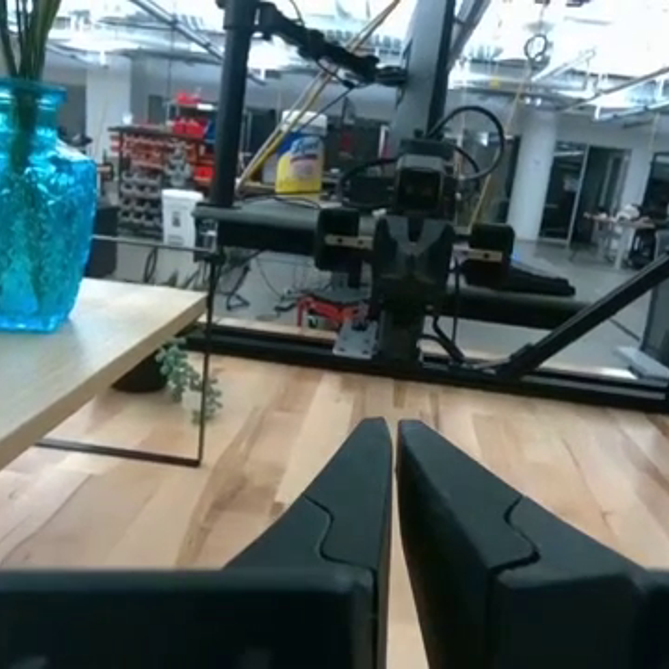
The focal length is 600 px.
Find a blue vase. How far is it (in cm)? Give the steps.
Position in the image: (13, 186)
Edge pixels: (12, 80), (12, 329)
Span in the image = 329 - 80 = 249 px
True span ≈ 12.6 cm
Depth = focal length × true span / span in the image = 600 × 12.6 / 249 = 30.4 cm
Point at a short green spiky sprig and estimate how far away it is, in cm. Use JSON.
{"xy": [183, 378], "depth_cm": 61.6}
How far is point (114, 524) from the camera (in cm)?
40.5
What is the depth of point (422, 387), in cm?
72.0
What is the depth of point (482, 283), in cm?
59.9
